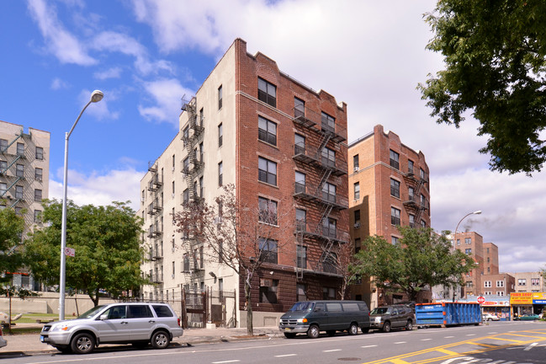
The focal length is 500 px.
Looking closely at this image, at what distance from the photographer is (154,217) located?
59.8 meters

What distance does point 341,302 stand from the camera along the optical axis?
26500 mm

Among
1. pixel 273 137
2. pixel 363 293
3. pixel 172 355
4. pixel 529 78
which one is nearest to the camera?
pixel 529 78

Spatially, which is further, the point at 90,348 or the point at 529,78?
the point at 90,348

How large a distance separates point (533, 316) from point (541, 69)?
69906mm

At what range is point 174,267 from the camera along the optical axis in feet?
161

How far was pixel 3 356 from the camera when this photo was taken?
16.5 meters

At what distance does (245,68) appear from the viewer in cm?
3719

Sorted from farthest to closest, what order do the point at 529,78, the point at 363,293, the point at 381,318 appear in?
the point at 363,293
the point at 381,318
the point at 529,78

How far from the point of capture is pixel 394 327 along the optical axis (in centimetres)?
3097

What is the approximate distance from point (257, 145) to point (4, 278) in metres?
18.6

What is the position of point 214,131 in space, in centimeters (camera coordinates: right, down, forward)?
(-470, -406, 3975)

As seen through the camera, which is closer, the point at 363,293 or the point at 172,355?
the point at 172,355

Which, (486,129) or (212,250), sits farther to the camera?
(212,250)

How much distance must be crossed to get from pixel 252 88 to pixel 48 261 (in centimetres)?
1846

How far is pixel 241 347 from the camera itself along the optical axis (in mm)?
19141

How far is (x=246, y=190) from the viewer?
35.4 meters

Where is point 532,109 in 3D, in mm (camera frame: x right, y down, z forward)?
(6267, -1760, 12047)

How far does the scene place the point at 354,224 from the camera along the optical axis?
2055 inches

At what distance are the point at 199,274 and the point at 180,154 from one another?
14.7 m

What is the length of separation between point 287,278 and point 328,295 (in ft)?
20.2

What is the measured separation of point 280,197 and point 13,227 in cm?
1854

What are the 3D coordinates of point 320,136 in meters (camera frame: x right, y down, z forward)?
(4.07, -3.89, 43.00)
